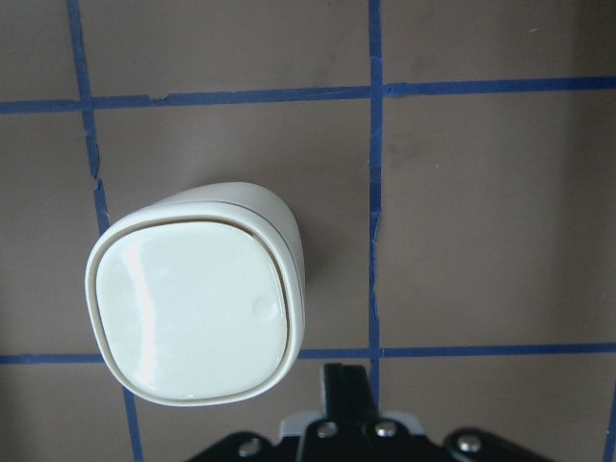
The breadth of the lid is about 0.114 m.
The lid appears at a camera distance of 0.268 m.
